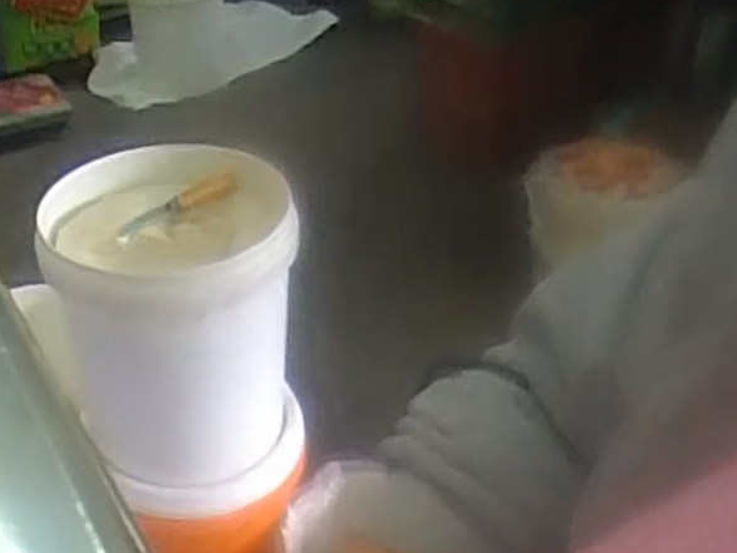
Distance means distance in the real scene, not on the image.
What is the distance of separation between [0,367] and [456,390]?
324mm

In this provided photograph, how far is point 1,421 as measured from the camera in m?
0.556

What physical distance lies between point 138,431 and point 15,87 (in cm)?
178.8

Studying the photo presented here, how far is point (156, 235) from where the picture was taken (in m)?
1.148

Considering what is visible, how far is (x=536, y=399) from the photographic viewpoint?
0.401 m

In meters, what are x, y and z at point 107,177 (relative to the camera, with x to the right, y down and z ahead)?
(-0.332, -0.127, 1.216)

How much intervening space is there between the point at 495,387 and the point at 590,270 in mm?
58

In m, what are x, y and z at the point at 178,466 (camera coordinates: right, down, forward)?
(-0.253, 0.255, 1.279)

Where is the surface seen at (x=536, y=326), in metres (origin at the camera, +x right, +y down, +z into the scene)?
(0.064, 0.020, 0.405)

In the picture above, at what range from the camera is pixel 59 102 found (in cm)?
265.6

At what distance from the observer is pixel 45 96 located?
2.737 meters

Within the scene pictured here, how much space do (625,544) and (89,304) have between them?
863 millimetres

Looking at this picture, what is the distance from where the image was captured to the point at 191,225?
1.184 m

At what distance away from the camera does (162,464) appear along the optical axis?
125.4 centimetres

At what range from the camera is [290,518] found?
132.8cm

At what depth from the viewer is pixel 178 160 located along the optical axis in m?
1.273
